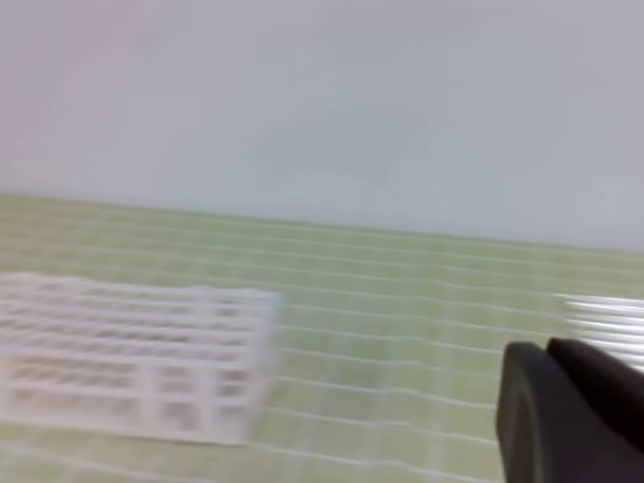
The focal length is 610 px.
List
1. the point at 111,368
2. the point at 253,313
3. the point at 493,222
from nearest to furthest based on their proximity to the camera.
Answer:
the point at 111,368, the point at 253,313, the point at 493,222

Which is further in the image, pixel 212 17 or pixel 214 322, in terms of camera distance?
pixel 212 17

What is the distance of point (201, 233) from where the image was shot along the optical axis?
0.784 m

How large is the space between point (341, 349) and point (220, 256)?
24.3cm

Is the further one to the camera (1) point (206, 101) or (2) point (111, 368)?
(1) point (206, 101)

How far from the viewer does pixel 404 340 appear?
552 mm

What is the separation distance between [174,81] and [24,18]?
0.685ft

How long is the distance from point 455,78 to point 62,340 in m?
0.506

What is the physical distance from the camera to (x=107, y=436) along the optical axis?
0.439 meters

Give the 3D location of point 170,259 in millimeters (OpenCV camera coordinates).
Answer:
(-164, 0, 712)

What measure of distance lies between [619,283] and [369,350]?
313mm

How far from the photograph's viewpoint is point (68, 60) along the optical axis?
798 millimetres

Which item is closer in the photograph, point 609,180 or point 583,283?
point 583,283

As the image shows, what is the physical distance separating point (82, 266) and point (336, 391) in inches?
14.14

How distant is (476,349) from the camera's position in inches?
21.31

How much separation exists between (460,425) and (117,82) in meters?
0.611

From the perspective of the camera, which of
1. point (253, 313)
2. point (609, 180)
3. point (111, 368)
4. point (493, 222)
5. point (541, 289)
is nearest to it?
point (111, 368)

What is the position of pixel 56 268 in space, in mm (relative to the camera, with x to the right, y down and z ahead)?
(-284, 10, 688)

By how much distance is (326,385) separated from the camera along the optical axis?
1.611ft

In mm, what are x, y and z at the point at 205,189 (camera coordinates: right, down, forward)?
(-145, -96, 843)

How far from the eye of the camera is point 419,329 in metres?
0.571

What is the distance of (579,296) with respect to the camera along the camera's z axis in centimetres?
63.6

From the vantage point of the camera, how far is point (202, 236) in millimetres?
774
